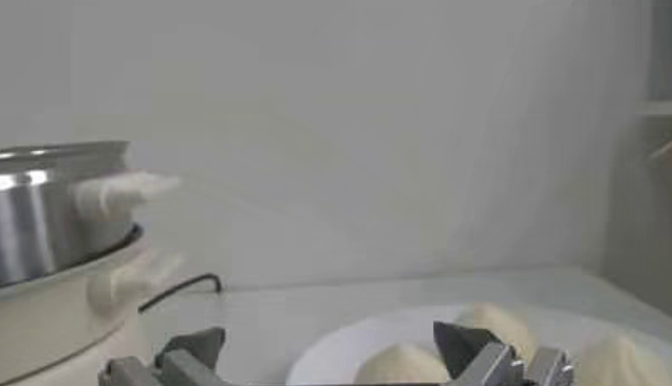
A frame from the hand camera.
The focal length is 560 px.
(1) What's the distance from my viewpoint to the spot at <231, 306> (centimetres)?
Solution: 69.3 centimetres
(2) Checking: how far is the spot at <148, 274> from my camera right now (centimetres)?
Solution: 38.3 centimetres
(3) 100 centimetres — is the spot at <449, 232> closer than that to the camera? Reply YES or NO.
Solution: YES
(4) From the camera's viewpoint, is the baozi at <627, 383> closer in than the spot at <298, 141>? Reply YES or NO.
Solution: YES
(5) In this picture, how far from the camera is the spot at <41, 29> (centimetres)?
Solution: 68.9 centimetres
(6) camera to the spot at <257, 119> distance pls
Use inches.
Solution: 29.0 inches
